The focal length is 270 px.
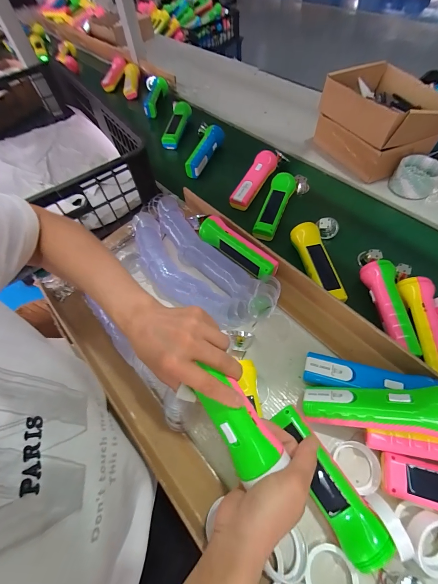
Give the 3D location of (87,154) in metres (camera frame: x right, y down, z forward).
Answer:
(-0.359, -0.376, 0.730)

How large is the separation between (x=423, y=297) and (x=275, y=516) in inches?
14.40

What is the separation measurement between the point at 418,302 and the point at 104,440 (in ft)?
1.50

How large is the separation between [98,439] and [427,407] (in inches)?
13.29

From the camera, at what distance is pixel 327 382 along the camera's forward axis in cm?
35.4

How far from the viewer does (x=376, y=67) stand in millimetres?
623

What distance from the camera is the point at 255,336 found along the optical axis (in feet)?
1.40

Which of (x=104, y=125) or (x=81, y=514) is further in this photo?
(x=104, y=125)

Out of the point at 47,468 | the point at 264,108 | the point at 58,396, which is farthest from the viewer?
the point at 264,108

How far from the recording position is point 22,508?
176 millimetres

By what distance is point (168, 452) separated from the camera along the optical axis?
1.148 feet

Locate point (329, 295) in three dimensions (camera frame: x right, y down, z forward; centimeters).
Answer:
(16.6, 0.5, 40.2)

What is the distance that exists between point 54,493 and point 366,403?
314mm

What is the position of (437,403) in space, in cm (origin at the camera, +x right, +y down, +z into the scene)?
(22.8, 11.7, 27.9)

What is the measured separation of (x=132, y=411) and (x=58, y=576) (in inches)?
7.68

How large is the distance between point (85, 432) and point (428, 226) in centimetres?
66.5

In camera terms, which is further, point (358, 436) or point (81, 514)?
point (358, 436)

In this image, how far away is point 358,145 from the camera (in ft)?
1.93

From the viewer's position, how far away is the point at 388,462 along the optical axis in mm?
303

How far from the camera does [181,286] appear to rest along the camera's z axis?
0.45 m

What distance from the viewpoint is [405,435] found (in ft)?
0.98

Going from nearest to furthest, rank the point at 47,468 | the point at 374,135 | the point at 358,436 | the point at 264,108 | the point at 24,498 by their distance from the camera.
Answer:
1. the point at 24,498
2. the point at 47,468
3. the point at 358,436
4. the point at 374,135
5. the point at 264,108

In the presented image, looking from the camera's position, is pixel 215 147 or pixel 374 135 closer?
pixel 374 135
